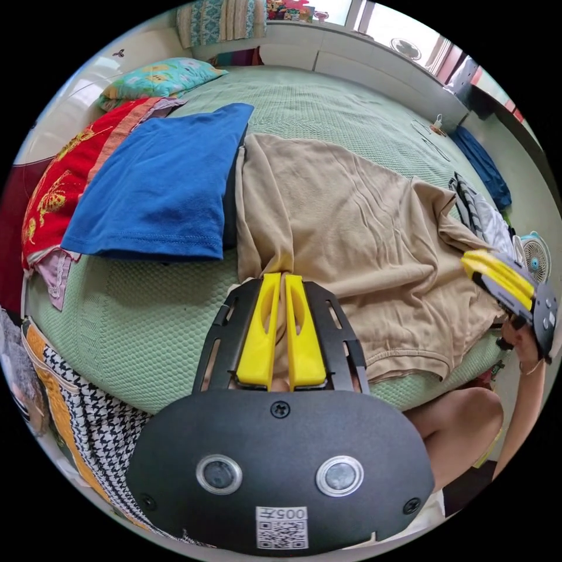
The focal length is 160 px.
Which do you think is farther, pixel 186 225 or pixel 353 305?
pixel 353 305

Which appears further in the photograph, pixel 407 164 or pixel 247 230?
pixel 407 164

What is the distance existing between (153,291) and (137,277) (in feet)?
0.13

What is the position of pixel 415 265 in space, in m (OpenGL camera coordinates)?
(0.203, 0.030, -0.203)

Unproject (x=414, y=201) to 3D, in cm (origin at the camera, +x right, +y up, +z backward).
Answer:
(25.6, 16.4, -23.5)

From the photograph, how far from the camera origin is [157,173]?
151mm

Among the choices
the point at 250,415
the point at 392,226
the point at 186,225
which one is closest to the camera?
the point at 250,415

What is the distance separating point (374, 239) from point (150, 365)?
355 millimetres

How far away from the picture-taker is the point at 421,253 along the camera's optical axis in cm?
21.2

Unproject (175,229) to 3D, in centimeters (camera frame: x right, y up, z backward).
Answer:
(-11.3, 5.8, -14.5)

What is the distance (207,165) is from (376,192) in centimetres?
25.6

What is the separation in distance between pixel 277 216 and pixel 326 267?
8.4 cm

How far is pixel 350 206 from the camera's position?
0.21 m

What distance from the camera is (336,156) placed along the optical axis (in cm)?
21.6

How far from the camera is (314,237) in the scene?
0.20 meters

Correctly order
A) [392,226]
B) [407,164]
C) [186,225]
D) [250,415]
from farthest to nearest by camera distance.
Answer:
1. [407,164]
2. [392,226]
3. [186,225]
4. [250,415]

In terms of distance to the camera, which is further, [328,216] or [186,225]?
[328,216]

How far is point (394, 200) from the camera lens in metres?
0.23

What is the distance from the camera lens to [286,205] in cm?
19.2

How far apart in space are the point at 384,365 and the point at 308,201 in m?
0.25

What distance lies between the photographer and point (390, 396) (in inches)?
7.46

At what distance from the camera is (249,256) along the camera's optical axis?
0.18 meters

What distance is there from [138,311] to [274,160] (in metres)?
0.28
